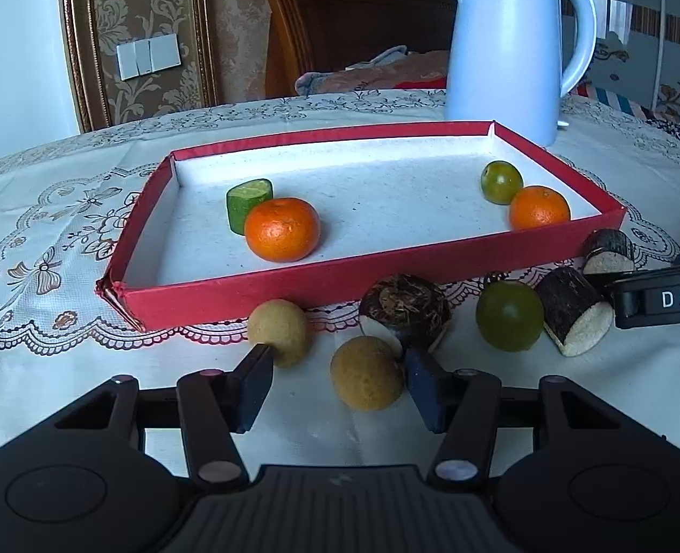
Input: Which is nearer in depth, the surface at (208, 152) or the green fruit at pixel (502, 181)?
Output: the green fruit at pixel (502, 181)
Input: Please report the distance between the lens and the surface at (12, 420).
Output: 14.1 cm
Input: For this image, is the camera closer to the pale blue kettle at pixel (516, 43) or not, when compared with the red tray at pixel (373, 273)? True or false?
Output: false
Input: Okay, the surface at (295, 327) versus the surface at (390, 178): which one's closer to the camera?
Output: the surface at (295, 327)
